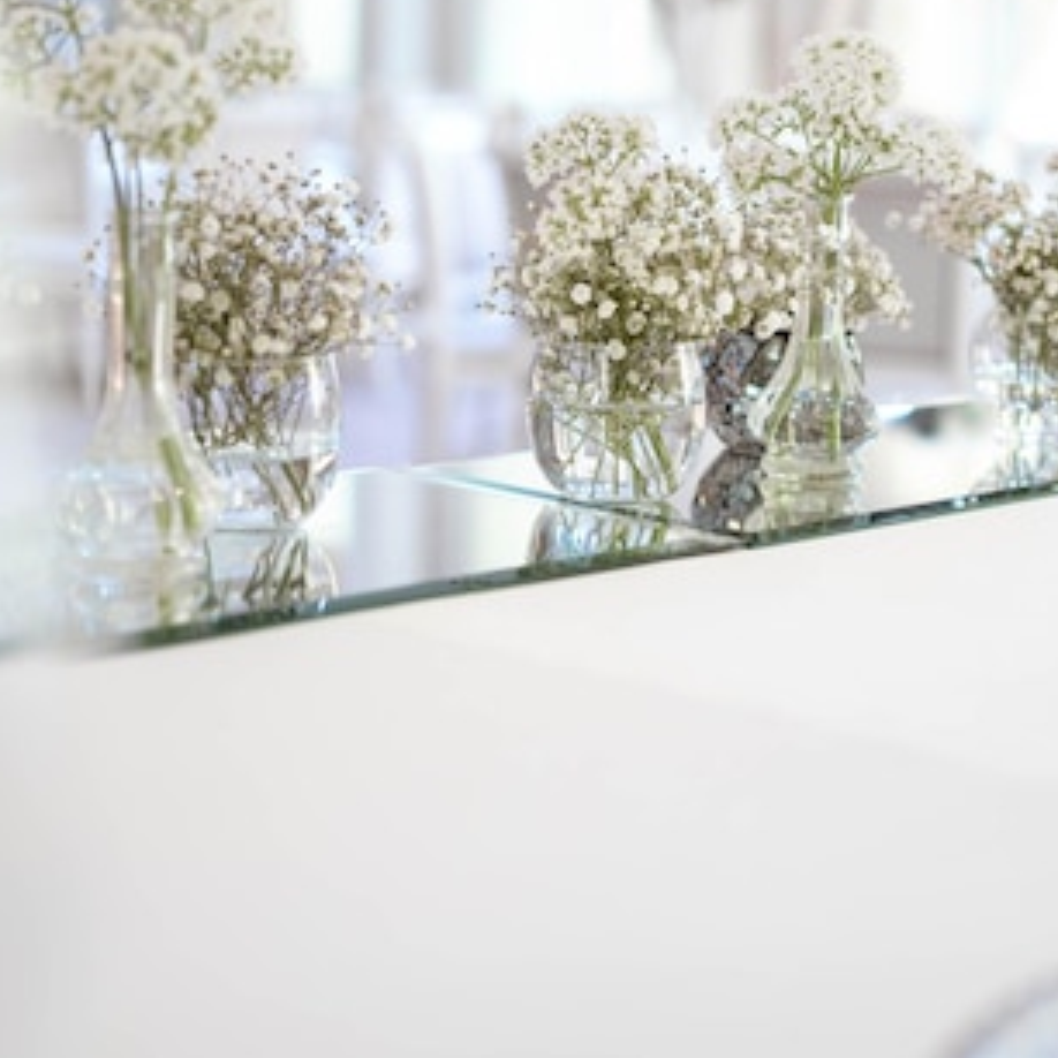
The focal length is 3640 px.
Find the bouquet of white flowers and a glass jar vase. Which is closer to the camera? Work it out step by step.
Bouquet of white flowers: at (620, 302), depth ≈ 161.0 cm
Glass jar vase: at (140, 447), depth ≈ 142.0 cm
Depths: 142.0 < 161.0
Closer: glass jar vase
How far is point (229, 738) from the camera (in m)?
1.271
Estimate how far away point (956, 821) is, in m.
1.228
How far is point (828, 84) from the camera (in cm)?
169.7
